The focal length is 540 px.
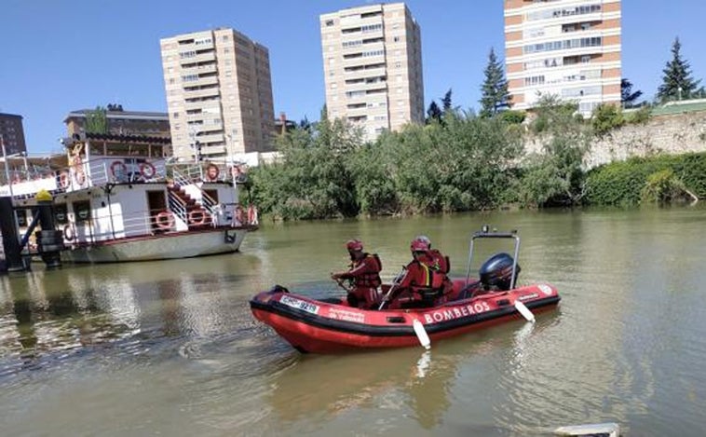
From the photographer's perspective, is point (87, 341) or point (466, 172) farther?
point (466, 172)

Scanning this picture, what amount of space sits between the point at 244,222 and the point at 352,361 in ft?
45.1

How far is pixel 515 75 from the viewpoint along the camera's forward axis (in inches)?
2448

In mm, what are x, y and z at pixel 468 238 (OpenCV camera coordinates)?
(4212, 716, 19656)

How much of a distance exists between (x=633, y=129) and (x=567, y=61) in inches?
1076

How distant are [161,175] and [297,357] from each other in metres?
14.8

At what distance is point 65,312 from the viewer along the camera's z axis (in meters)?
11.0

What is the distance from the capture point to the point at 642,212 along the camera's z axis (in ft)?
84.7

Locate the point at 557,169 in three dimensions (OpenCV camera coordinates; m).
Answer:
(12.44, -3.00, 32.66)

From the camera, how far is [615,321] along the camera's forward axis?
803 centimetres

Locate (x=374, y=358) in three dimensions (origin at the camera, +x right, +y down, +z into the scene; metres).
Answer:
(0.28, 1.80, 6.93)

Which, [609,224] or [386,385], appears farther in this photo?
[609,224]

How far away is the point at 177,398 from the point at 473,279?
18.9ft

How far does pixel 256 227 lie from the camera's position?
20.3 meters

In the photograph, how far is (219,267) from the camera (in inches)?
643

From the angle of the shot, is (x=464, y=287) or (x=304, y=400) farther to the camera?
(x=464, y=287)

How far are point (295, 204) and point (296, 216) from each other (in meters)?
0.89

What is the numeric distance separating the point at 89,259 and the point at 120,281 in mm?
5714

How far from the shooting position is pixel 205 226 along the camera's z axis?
63.8 ft

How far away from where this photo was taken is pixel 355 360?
6.91 meters

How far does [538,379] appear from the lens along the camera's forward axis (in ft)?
19.8

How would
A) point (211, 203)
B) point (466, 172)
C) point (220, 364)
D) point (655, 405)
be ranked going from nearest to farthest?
point (655, 405) < point (220, 364) < point (211, 203) < point (466, 172)

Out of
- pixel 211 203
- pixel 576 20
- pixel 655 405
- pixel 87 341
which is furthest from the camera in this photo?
pixel 576 20
